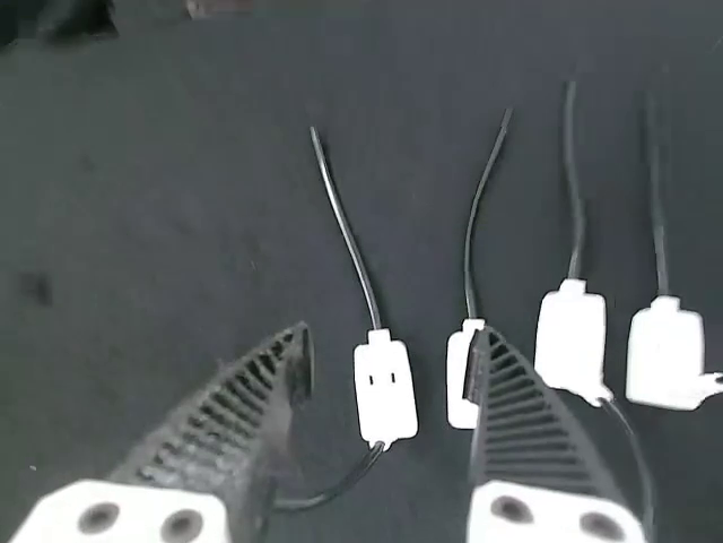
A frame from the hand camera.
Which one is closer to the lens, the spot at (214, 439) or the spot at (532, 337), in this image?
The spot at (214, 439)
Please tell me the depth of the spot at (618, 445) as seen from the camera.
26.6 centimeters
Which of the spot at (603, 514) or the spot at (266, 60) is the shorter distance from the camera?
The spot at (603, 514)
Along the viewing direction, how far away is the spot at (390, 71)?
30.6 centimeters
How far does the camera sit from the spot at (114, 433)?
28.9 centimeters
